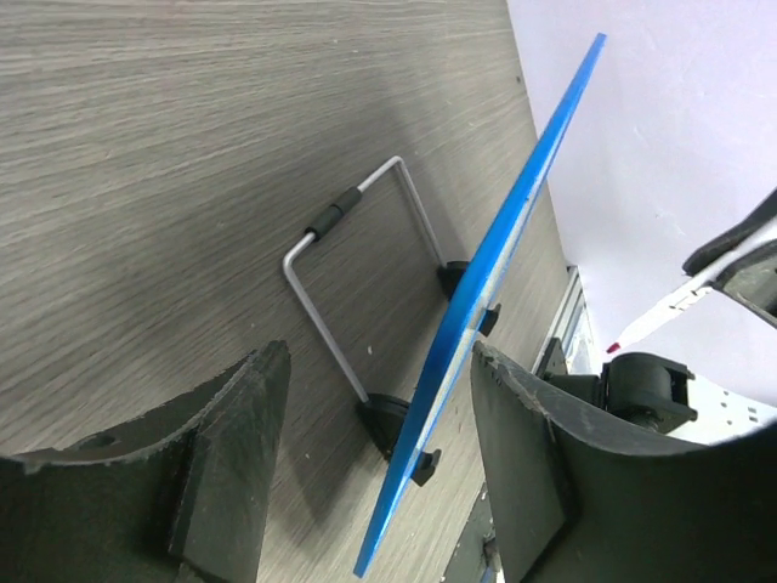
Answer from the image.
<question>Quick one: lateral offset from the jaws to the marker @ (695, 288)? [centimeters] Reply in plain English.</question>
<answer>The TCP must translate sideways to align with the marker @ (695, 288), by 15.7 centimeters right.</answer>
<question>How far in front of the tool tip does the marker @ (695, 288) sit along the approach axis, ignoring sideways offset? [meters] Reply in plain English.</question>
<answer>Moving straight along its axis, the tool tip reaches the level of the marker @ (695, 288) after 0.071 meters.</answer>
